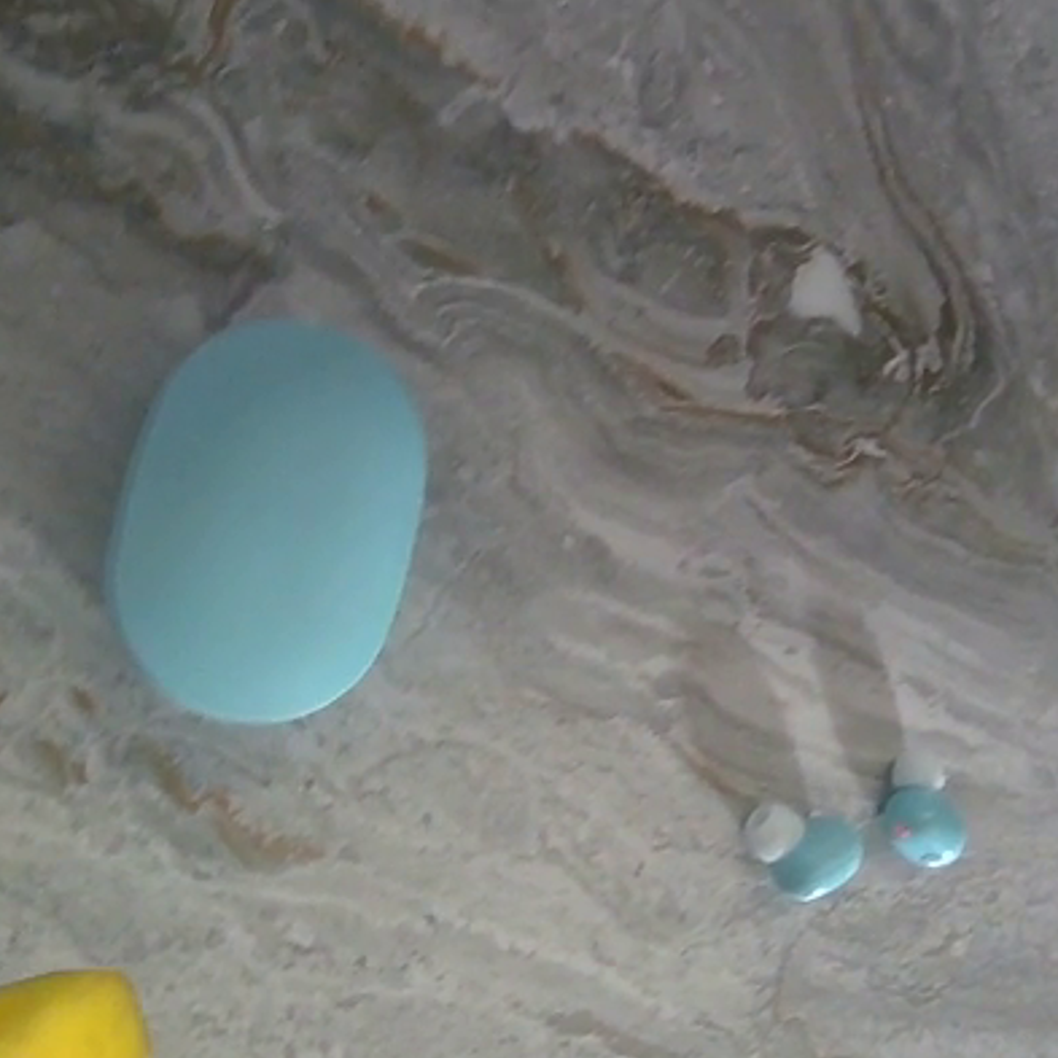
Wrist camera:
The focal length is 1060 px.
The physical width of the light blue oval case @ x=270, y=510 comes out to 4 cm.
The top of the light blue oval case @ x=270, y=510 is 3 cm above the counter.
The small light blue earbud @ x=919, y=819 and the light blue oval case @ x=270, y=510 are 16 cm apart.
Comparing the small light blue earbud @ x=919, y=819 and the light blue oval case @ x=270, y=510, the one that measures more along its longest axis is the light blue oval case.
